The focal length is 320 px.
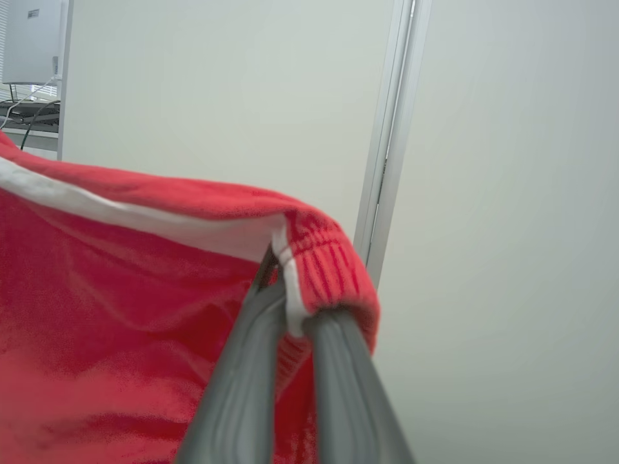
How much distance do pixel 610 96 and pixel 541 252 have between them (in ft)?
0.929

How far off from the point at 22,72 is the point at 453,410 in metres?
1.795

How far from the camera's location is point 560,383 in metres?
0.585

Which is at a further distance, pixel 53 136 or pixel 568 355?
pixel 53 136

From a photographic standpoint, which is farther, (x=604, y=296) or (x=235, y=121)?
(x=235, y=121)

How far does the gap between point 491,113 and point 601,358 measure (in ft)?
1.590

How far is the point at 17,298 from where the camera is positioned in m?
0.181

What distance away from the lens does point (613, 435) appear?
22.03 inches

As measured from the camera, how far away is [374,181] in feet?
2.197

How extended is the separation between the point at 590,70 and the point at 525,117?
11.8cm

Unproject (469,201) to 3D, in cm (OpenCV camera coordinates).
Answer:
(30.6, -5.9, 61.1)

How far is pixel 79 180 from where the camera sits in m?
0.125

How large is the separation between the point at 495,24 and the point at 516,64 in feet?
0.270

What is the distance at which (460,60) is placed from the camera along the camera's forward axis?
1.936ft

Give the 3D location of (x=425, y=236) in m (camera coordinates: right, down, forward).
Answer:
(0.233, 0.009, 0.645)

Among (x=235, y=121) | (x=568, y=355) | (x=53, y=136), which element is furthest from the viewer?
(x=53, y=136)

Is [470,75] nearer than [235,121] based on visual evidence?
Yes

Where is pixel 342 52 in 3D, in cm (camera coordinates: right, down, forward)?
(6.8, -37.9, 66.1)

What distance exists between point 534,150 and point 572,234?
163 millimetres

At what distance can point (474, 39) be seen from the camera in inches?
22.75

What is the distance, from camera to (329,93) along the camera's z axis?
680 mm

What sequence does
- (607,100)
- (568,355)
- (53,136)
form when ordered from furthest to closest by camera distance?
(53,136)
(568,355)
(607,100)

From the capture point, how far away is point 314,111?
696mm
